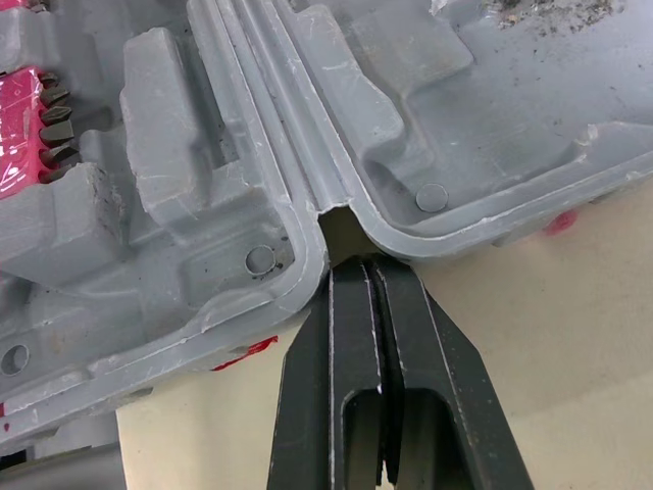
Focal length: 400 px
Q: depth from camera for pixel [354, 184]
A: 8.8 centimetres
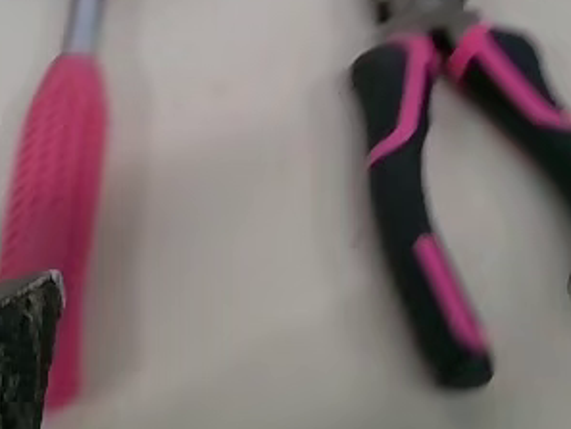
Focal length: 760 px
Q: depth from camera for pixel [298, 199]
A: 19.3 centimetres
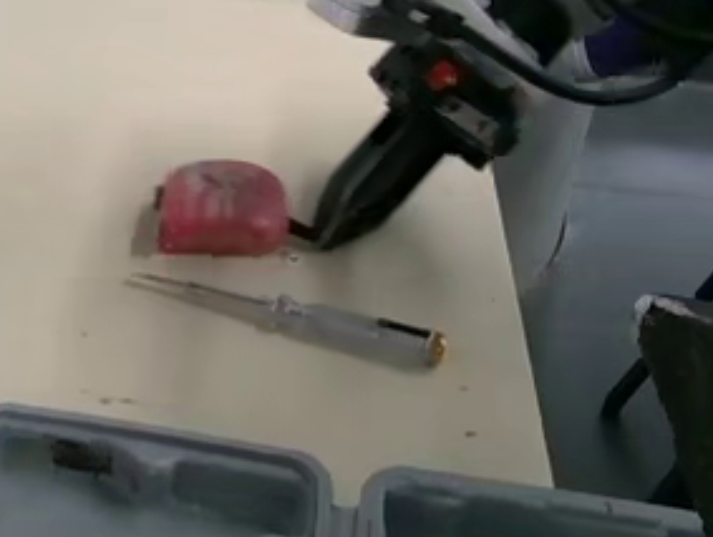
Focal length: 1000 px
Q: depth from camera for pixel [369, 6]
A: 39.1 centimetres
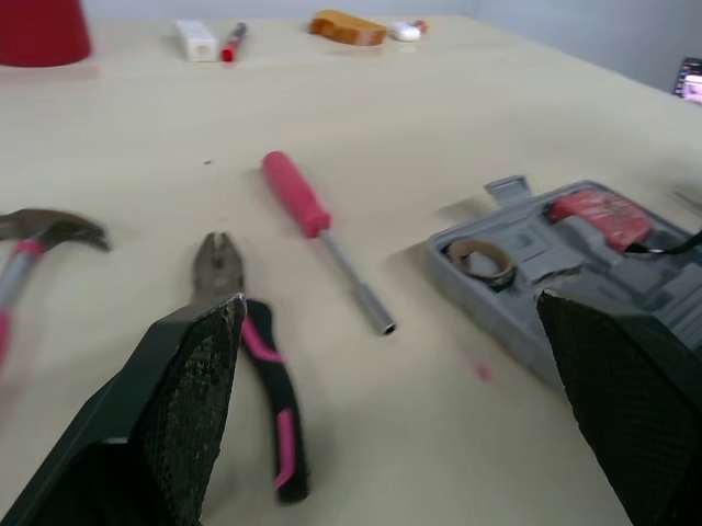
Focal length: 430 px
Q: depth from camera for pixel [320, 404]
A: 19.4 centimetres
